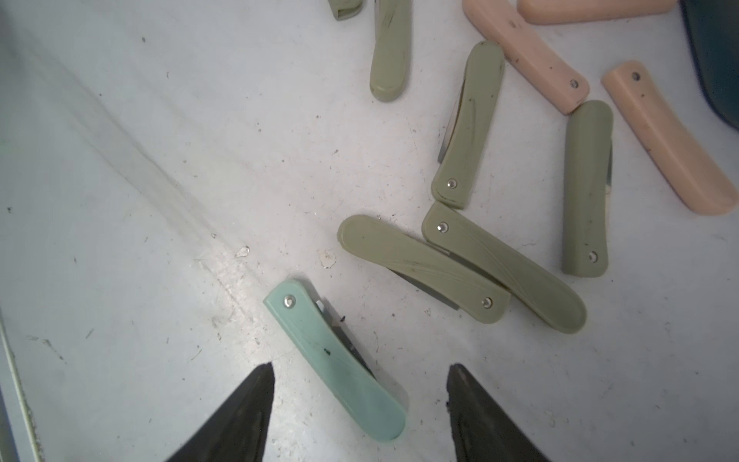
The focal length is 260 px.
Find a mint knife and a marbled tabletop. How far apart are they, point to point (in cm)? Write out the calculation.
Mint knife: at (334, 360), depth ≈ 14.2 cm
Marbled tabletop: at (140, 179), depth ≈ 15.8 cm
Gap in the image plane ≈ 15.3 cm
Depth gap = 15.8 - 14.2 = 1.6 cm
Straight-line distance = √(gap in the image plane² + depth gap²) = √(15.3² + 1.6²) = 15.4 cm
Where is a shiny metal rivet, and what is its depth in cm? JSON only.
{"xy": [288, 301], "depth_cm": 14.2}
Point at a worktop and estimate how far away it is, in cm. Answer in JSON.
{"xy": [160, 199], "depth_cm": 15.6}
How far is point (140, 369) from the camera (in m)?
0.144
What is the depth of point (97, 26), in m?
0.171
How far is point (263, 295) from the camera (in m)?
0.149
